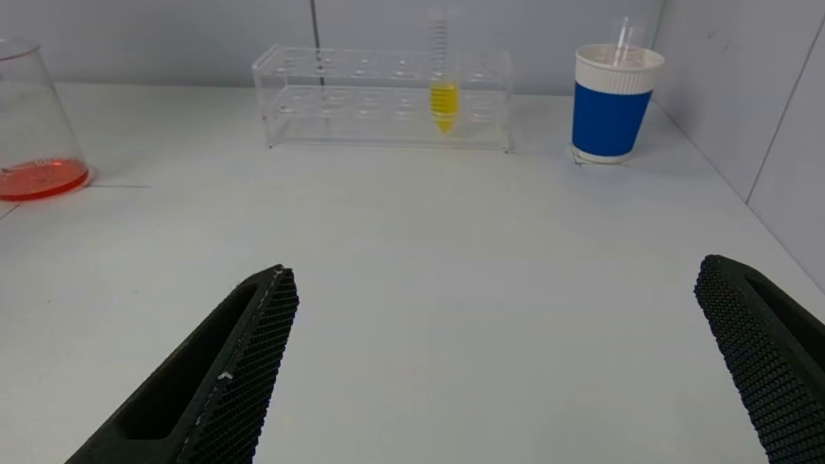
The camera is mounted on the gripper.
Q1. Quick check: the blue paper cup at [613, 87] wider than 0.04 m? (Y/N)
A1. Y

